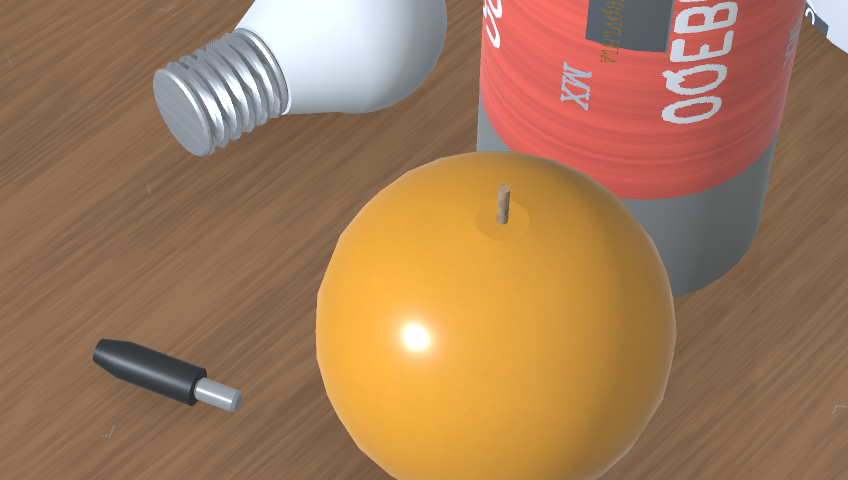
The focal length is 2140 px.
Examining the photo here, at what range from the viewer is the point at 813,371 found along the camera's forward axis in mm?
528

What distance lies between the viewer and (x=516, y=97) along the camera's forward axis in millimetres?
505

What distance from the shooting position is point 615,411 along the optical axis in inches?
18.10

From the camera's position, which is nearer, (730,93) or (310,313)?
(730,93)

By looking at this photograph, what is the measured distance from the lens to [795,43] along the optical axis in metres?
0.503

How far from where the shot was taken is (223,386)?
20.19 inches

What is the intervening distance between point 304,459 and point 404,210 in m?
0.076

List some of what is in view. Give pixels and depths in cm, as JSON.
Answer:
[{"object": "plug", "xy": [163, 374], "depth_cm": 51.3}]

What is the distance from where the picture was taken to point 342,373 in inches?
18.38

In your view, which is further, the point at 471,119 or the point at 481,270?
the point at 471,119

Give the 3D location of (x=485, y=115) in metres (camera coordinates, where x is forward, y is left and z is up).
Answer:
(0.529, -0.015, 0.031)

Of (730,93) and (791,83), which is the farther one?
(791,83)

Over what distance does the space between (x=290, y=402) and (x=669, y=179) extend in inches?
4.17

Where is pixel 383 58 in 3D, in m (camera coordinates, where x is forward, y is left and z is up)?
(0.550, 0.010, 0.047)

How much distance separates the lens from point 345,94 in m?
0.556

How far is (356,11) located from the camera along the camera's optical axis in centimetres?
54.5

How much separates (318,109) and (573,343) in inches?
5.38

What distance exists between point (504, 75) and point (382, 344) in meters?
0.084
